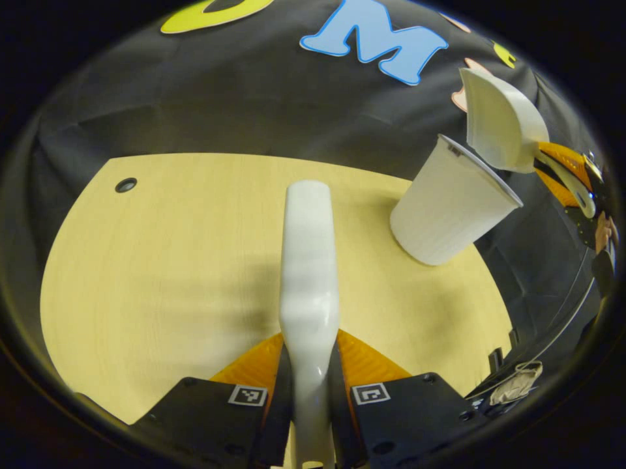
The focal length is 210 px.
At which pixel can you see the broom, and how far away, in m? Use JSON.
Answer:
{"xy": [309, 260], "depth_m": 0.121}

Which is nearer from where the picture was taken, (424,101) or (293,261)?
(293,261)

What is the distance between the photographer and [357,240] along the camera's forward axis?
0.35 m

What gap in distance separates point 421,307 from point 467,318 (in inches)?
5.41

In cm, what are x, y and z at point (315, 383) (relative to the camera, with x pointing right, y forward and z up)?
(0.3, 9.0, -9.6)

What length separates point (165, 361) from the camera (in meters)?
0.14

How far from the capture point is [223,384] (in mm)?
64

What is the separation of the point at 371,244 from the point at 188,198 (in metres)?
0.33

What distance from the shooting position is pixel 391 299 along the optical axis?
282mm

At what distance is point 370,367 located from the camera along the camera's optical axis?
0.09 meters

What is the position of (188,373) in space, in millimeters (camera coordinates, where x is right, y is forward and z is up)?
(-131, 144, -168)

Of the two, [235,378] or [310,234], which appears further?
[310,234]

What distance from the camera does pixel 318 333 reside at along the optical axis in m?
0.10

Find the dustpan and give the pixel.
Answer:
[500,124]

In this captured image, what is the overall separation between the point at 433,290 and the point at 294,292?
12.57 inches

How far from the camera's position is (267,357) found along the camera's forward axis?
0.10 m

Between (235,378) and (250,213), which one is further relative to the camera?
(250,213)

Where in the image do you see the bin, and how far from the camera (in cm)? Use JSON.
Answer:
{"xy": [448, 205], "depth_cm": 27.4}

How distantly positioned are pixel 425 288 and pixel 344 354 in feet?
0.91

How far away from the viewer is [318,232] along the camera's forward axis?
0.13m
